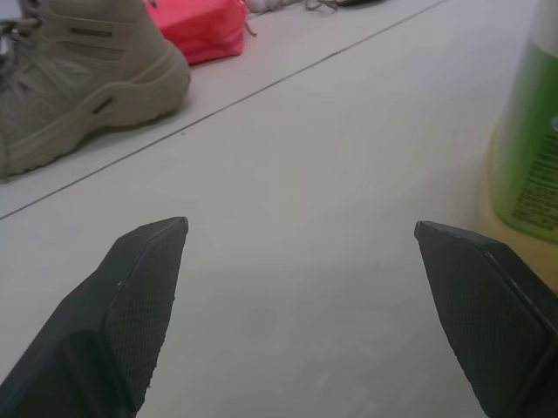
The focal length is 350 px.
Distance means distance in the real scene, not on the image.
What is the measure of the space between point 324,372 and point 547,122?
4.32 inches

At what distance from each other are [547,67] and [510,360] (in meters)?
0.079

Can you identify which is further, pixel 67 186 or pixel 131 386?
pixel 67 186

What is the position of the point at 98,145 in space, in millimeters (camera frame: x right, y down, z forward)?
(-153, -55, 288)

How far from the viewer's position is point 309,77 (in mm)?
325

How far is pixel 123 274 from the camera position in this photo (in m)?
0.064

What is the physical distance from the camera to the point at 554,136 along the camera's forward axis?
95 millimetres

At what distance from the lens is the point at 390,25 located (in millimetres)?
380

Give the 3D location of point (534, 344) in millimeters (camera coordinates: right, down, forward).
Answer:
(44, 23, 58)

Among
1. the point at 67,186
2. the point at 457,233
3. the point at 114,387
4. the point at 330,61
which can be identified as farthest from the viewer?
the point at 330,61

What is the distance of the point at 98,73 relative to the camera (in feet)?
0.844

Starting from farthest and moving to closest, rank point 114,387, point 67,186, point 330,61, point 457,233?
point 330,61 → point 67,186 → point 457,233 → point 114,387

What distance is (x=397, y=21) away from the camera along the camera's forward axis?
1.272 ft

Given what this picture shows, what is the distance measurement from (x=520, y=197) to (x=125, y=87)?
272 mm

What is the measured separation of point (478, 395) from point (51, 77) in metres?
0.309

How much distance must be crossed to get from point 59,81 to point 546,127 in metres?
0.295

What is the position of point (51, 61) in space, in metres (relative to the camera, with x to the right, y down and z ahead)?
(-0.167, -0.110, 0.247)

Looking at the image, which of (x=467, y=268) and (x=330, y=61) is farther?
(x=330, y=61)

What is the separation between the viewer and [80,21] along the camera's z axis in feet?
0.773

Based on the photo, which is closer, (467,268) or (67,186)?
(467,268)

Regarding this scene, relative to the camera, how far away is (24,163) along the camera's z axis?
268 millimetres

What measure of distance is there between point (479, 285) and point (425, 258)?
25mm

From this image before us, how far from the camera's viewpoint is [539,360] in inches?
2.27
